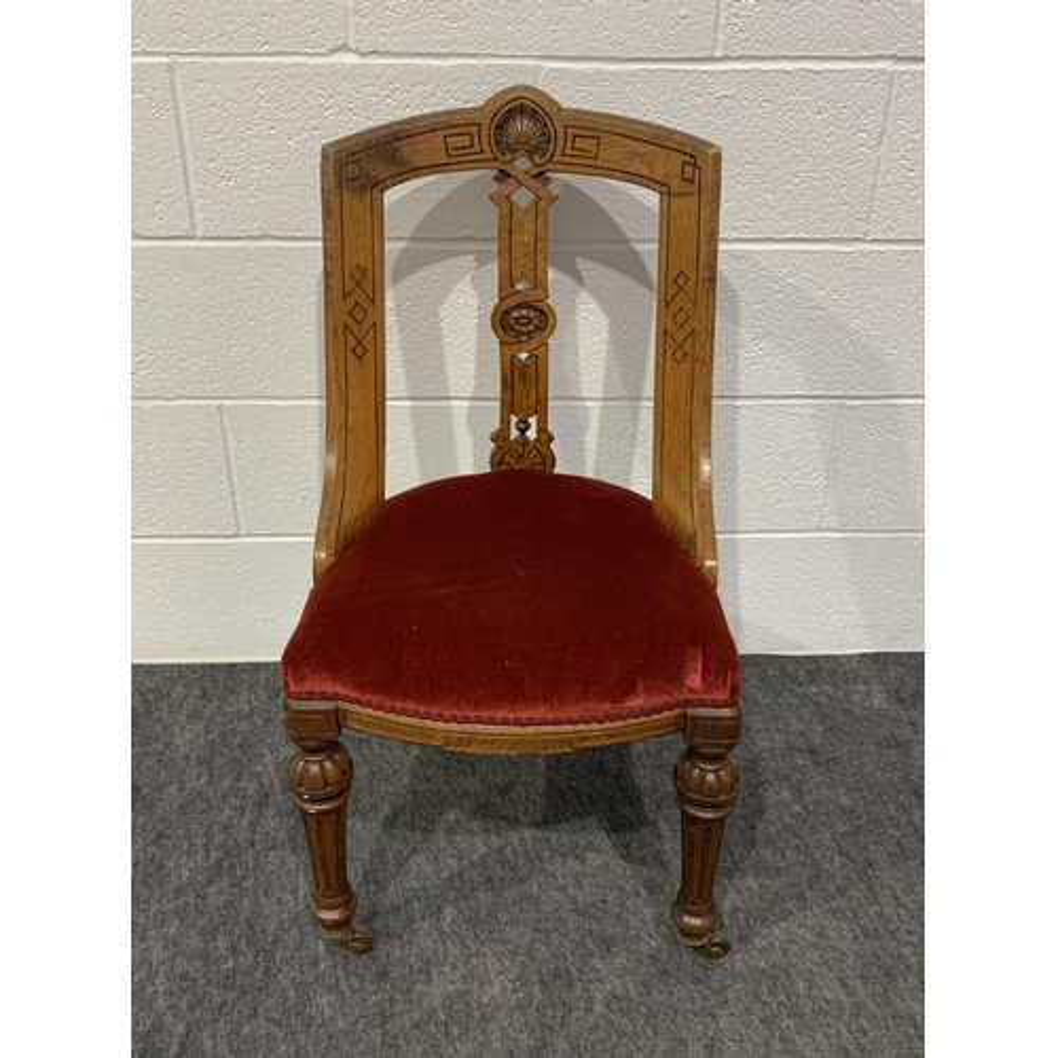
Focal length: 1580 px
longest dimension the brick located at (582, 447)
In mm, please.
662 mm.
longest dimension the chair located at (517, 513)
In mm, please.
802 mm.
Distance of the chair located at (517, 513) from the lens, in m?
1.499 m.
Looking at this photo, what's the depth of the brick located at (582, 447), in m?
1.779 m.
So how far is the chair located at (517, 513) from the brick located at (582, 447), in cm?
29.9 cm.
